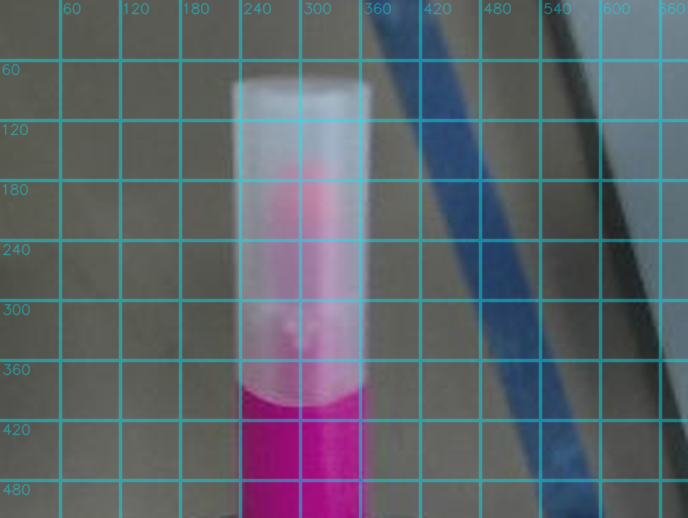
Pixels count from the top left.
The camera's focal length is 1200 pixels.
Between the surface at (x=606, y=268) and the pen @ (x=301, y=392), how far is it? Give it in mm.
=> 84 mm
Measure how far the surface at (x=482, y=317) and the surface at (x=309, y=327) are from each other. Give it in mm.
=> 70 mm
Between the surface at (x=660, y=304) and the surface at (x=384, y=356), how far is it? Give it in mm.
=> 46 mm
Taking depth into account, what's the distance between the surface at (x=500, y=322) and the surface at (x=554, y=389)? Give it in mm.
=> 16 mm
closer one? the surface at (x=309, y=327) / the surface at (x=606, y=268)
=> the surface at (x=309, y=327)
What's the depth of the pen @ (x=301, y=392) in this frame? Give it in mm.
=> 143 mm
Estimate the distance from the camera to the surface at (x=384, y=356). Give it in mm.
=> 206 mm
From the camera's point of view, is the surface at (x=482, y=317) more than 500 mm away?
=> nope
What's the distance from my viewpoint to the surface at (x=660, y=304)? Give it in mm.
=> 205 mm
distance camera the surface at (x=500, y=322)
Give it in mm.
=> 209 mm
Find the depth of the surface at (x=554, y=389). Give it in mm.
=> 213 mm
